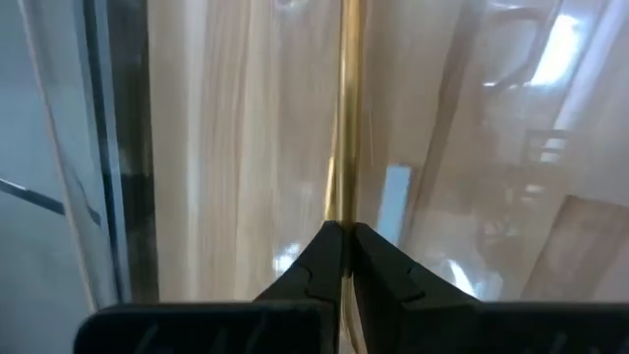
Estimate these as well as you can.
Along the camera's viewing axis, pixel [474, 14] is 10.5 cm out.
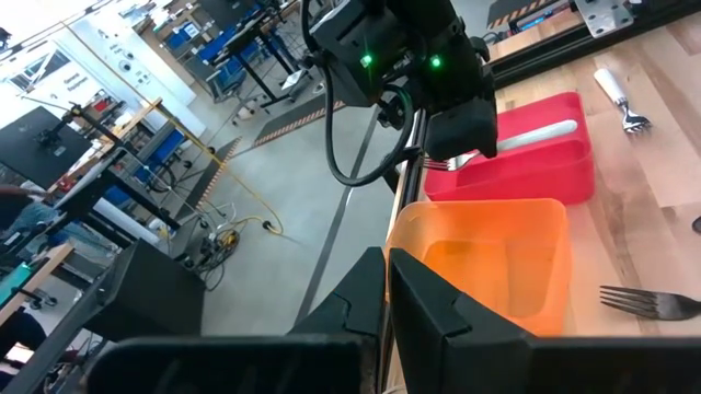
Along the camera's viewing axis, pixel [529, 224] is 36.8 cm out.
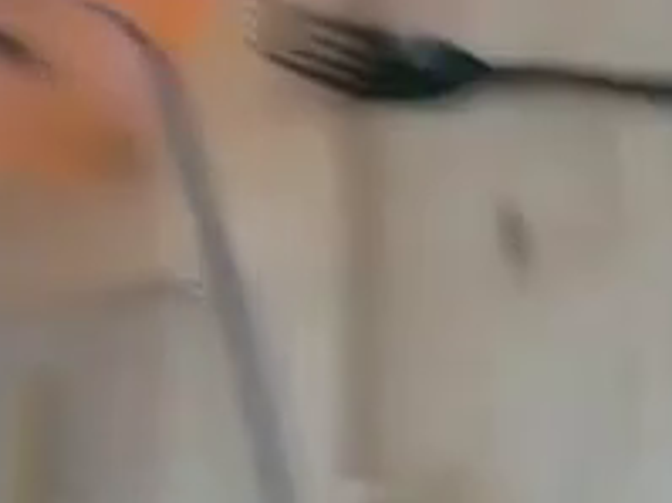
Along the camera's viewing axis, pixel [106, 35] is 35.0 cm out.
